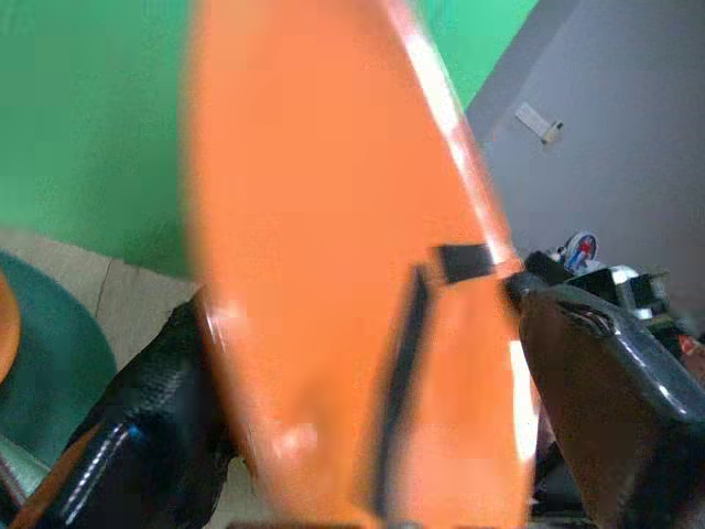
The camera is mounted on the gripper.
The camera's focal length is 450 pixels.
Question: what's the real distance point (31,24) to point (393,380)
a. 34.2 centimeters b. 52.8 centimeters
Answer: a.

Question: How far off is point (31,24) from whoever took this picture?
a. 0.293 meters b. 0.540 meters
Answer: a.

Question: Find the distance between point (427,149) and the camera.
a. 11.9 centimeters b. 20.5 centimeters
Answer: b.

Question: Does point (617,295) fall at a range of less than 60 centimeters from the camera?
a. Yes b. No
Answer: a.

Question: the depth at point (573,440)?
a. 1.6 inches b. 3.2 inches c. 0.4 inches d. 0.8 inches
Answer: b.

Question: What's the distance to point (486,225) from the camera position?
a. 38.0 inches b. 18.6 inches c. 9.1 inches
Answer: c.

